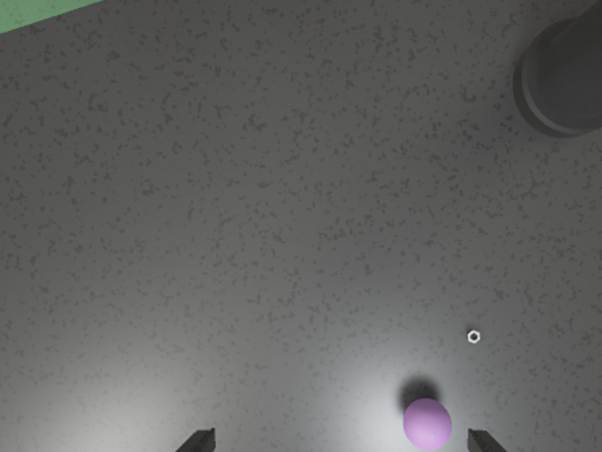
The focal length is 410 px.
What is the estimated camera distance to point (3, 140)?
373 millimetres

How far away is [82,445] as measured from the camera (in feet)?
1.204

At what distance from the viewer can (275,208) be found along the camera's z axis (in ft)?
1.155

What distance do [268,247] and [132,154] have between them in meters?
0.135

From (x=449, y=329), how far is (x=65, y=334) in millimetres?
328

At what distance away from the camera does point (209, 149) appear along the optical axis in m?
0.357

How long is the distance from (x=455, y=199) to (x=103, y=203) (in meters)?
0.293

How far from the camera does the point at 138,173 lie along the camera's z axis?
1.190 ft

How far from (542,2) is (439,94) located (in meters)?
0.112

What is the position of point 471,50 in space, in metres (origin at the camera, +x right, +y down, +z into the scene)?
(0.141, -0.143, 0.337)

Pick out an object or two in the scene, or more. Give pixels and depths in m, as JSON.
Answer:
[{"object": "nut", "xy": [476, 338], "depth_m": 0.331}, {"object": "ball", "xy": [427, 424], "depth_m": 0.302}]

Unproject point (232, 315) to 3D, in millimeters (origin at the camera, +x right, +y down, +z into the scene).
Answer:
(-57, 78, 355)

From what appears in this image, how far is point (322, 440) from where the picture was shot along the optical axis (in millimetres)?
347

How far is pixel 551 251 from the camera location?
12.97 inches

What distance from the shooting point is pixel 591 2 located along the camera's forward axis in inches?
12.91
